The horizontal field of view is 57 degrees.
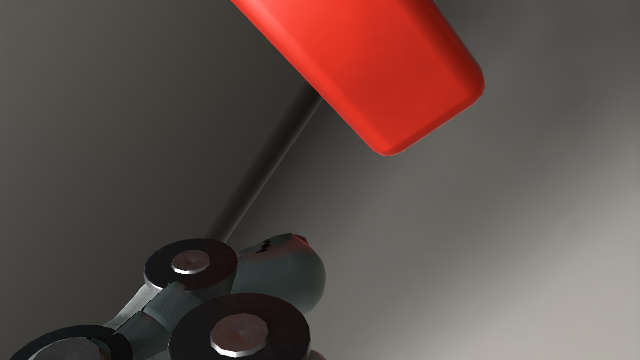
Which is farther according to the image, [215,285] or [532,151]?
[532,151]

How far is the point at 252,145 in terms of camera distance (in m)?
0.228

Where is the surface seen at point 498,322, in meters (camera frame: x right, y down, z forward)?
(0.136, 0.108, 0.453)

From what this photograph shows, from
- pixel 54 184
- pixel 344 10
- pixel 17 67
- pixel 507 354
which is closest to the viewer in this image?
pixel 344 10

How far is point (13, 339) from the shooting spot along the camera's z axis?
0.935 feet

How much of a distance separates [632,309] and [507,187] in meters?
0.160

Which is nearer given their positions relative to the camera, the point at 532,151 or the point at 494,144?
the point at 532,151

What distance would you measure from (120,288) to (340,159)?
0.566 metres

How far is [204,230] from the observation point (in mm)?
253

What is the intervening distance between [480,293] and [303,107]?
1.040 ft

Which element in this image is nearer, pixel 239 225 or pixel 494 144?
pixel 494 144

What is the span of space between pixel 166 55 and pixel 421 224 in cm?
42.6

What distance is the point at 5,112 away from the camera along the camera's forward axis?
210 mm

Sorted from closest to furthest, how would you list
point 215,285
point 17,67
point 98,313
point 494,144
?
point 215,285 < point 17,67 < point 98,313 < point 494,144

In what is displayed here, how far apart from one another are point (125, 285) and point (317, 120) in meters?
0.702

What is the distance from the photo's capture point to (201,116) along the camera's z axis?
0.218 m

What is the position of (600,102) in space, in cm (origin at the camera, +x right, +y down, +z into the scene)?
(21.0, -5.8, 44.6)

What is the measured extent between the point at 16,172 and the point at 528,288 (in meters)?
0.354

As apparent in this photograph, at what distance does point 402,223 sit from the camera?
0.621m

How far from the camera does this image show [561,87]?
0.488m

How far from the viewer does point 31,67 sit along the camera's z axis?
0.200 meters

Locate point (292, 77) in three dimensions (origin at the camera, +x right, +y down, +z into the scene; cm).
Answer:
(-1.0, -3.6, 21.1)

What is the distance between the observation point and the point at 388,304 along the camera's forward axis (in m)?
0.589
